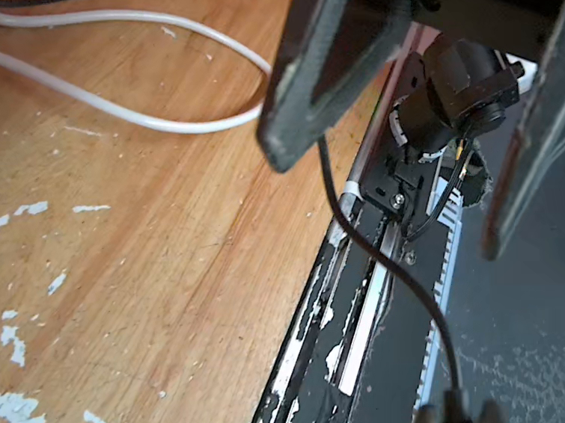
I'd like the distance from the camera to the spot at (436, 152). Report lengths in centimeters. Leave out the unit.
48.2

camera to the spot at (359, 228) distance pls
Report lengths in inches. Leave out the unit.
18.1

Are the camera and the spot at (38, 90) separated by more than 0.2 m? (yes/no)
yes

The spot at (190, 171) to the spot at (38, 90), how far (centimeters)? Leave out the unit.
10.2

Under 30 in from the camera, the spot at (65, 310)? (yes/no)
yes

